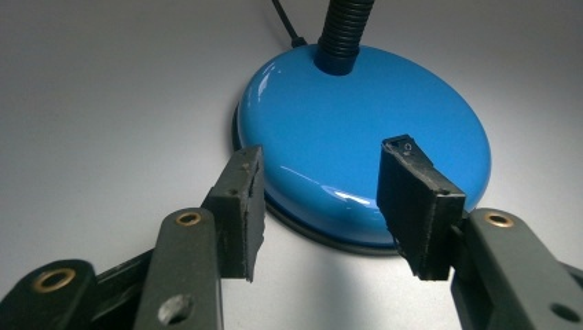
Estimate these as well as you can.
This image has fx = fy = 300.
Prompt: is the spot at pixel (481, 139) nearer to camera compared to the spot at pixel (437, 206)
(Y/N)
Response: N.

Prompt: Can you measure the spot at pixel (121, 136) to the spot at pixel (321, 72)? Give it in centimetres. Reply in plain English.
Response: Going straight from the spot at pixel (121, 136) to the spot at pixel (321, 72) covers 11.6 centimeters.

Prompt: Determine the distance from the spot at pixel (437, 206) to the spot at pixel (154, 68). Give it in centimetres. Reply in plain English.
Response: The spot at pixel (437, 206) and the spot at pixel (154, 68) are 19.4 centimeters apart.

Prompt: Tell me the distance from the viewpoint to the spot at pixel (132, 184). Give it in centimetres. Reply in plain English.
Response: From the viewpoint of this photo, the spot at pixel (132, 184) is 14.1 centimeters away.

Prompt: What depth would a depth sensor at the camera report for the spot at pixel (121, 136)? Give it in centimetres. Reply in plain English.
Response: The z-distance from the camera to the spot at pixel (121, 136) is 15.8 centimeters.

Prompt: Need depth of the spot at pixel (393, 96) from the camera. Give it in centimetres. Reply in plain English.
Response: Along the camera's viewing axis, the spot at pixel (393, 96) is 16.7 centimeters out.

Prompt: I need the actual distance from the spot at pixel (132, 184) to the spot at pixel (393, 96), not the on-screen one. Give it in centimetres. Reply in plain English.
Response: Straight-line distance, the spot at pixel (132, 184) to the spot at pixel (393, 96): 14.3 centimeters.

